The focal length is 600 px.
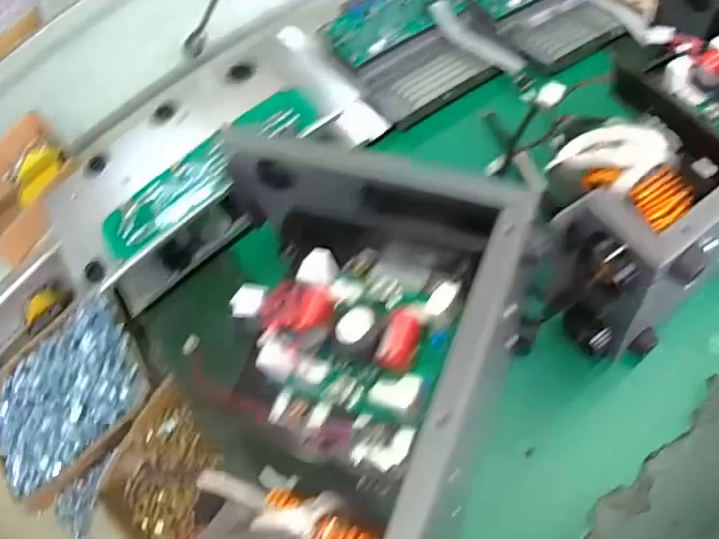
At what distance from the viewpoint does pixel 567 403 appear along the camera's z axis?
398 mm

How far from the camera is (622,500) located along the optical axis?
35.2 cm

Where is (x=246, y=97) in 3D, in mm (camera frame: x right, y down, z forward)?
(-110, -158, 532)

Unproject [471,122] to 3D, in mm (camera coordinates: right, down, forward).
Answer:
(101, -140, 547)

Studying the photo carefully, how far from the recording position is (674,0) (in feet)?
1.486

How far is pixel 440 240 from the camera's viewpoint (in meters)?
0.354

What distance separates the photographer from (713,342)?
1.253 feet

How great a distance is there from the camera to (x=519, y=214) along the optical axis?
303 mm

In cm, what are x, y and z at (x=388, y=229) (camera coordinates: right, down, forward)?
(1.8, -2.4, 36.9)

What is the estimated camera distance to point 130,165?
0.512 meters

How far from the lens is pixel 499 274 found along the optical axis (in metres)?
0.291

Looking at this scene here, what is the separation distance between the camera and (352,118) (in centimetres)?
52.9
